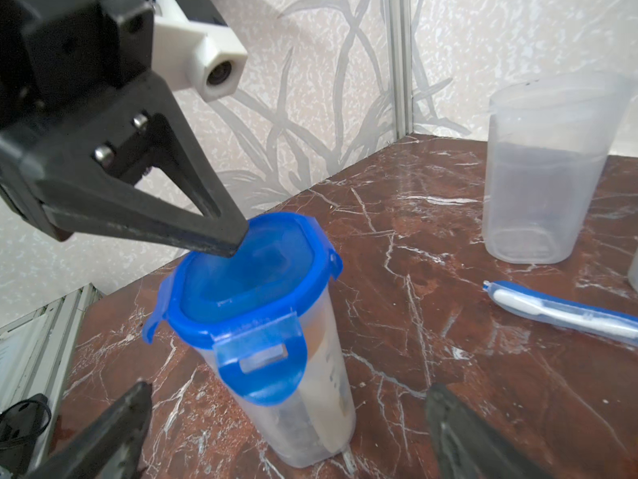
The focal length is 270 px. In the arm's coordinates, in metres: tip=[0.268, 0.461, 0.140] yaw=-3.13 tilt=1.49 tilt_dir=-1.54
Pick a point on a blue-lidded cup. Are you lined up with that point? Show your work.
Blue-lidded cup: pixel (263, 330)
Where the gripper would land if lowered vertically: (291, 401)
Offset right in the image ≈ -0.005 m
Offset up in the image ≈ 0.016 m
Image right, in the arm's axes = (cos(yaw), sin(yaw)) = (cos(-3.13), sin(-3.13)) = (-1.000, -0.012)
Image up, in the arm's axes = (-sin(yaw), cos(yaw)) = (0.012, -1.000)
Move = offset right · image right + offset up · image up = -0.005 · (-1.000, -0.012) + 0.016 · (0.012, -1.000) = (0.005, -0.016) m
Target = tip + move = (0.268, 0.461) + (0.005, -0.016) = (0.273, 0.445) m
Length of the move = √(0.005² + (-0.016)²) = 0.017 m
Lined up (within 0.02 m)? 0.017 < 0.02, so yes
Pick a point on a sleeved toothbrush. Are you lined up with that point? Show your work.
Sleeved toothbrush: pixel (578, 322)
Where the gripper would land if lowered vertically: (291, 401)
Offset right in the image ≈ 0.186 m
Offset up in the image ≈ 0.087 m
Image right, in the arm's axes = (cos(yaw), sin(yaw)) = (cos(-3.13), sin(-3.13)) = (-1.000, -0.012)
Image up, in the arm's axes = (-sin(yaw), cos(yaw)) = (0.012, -1.000)
Move = offset right · image right + offset up · image up = 0.186 · (-1.000, -0.012) + 0.087 · (0.012, -1.000) = (-0.185, -0.089) m
Target = tip + move = (0.268, 0.461) + (-0.185, -0.089) = (0.083, 0.372) m
Length of the move = √((-0.185)² + (-0.089)²) = 0.205 m
Lined up (within 0.02 m)? 0.205 ≥ 0.02, so no
